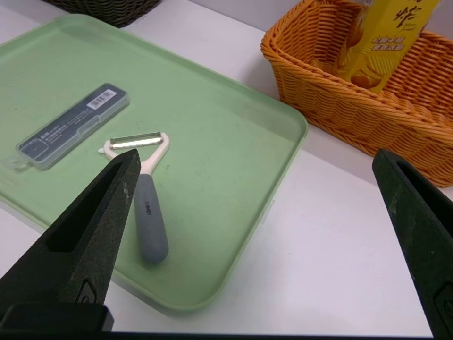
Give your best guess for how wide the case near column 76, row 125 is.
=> approximately 3.7 cm
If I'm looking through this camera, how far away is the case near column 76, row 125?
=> approximately 31.0 cm
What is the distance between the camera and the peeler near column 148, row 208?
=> approximately 25.8 cm
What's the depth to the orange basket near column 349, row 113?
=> approximately 32.5 cm
